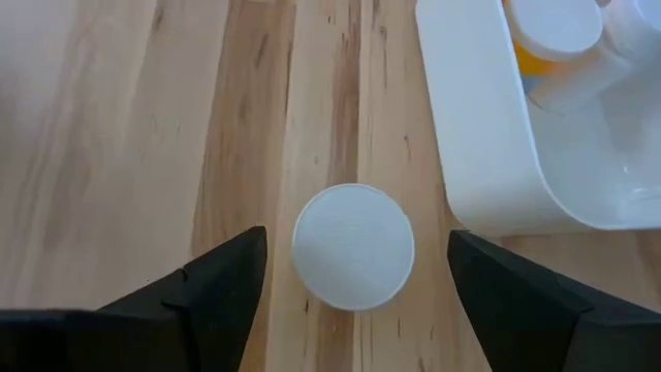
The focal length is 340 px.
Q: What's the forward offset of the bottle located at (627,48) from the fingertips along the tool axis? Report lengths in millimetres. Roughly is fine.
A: 90 mm
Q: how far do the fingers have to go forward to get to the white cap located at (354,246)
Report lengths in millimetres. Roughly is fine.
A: 14 mm
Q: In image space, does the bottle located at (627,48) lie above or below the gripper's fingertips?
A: above
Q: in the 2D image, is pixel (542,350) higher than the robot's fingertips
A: no
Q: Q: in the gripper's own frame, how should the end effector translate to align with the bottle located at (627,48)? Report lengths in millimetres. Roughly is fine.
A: 142 mm to the right, 65 mm up
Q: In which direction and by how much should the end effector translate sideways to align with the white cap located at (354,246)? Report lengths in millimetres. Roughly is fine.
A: 2 mm to the left
